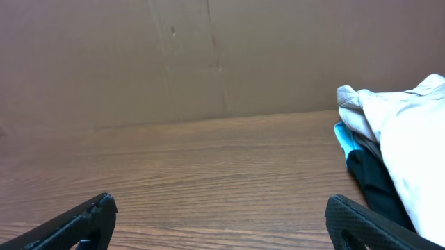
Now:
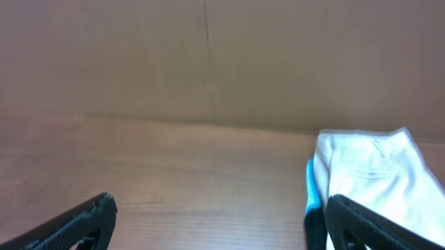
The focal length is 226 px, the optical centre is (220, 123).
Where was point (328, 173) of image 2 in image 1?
[361, 112]
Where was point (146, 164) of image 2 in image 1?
[151, 150]
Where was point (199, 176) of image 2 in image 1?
[210, 152]
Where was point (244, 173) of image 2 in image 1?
[262, 143]
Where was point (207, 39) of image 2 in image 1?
[210, 15]
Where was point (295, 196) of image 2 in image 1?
[328, 152]
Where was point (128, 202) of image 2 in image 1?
[126, 180]
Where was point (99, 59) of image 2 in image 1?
[114, 56]
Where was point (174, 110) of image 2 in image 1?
[182, 108]
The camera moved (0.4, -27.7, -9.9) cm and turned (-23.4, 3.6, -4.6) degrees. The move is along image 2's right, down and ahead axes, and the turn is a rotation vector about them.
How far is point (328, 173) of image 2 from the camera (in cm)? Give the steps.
Same point in image 1: (361, 112)
Lens distortion: small
Corrected for the turn = (361, 112) rotated by (23.4, -3.6, 4.6) degrees = (359, 27)
Disparity in y = 27 - 173 = -146 px
Pixels from centre = 27 - 123 = -96 px
Depth = (focal length · move down - pixels from centre · move ahead) / disparity = (226 · (-27.7) - (-96) · (-9.9)) / (-146) = (-6260.2 - 950.4) / (-146) = -7210.6 / (-146) = 49.4 cm
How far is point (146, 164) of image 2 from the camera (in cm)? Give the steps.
Same point in image 1: (151, 150)
Lens distortion: small
Corrected for the turn = (151, 150) rotated by (23.4, -3.6, 4.6) degrees = (134, 49)
Disparity in y = 49 - 164 = -115 px
Pixels from centre = 49 - 123 = -74 px
Depth = (focal length · move down - pixels from centre · move ahead) / disparity = (226 · (-27.7) - (-74) · (-9.9)) / (-115) = (-6260.2 - 732.6) / (-115) = -6992.8 / (-115) = 60.8 cm
